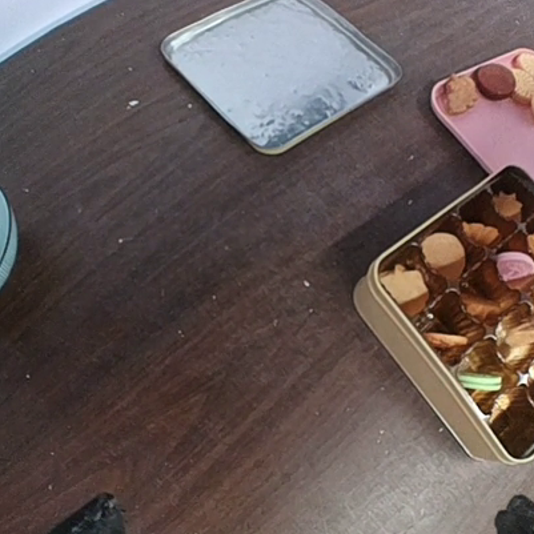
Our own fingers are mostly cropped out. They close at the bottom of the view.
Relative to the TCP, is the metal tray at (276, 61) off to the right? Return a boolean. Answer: False
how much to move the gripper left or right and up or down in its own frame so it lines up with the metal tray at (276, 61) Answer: Left by 3.6 cm, then up by 13.2 cm
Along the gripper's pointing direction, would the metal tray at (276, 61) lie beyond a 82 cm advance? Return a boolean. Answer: False
